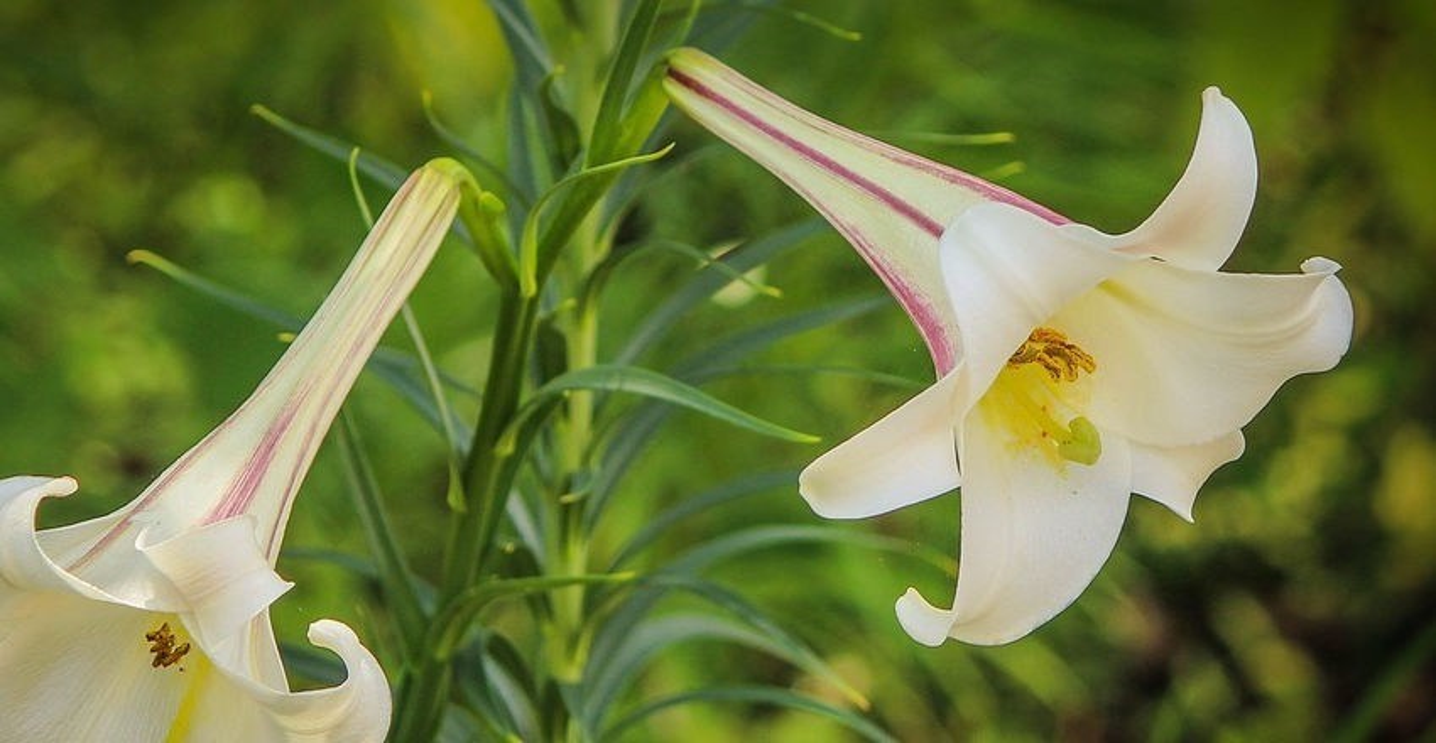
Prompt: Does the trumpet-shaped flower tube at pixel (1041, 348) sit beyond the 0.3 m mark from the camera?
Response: Yes.

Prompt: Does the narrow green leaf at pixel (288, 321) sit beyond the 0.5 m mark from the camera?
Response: Yes.

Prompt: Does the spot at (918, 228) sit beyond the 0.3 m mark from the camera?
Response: Yes.

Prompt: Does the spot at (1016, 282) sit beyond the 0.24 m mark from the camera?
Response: Yes.

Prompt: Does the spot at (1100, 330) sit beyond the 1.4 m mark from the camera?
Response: No.

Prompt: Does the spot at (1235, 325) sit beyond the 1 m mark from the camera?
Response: No.

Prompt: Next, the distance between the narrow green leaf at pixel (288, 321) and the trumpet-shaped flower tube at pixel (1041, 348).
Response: Approximately 0.181 m.

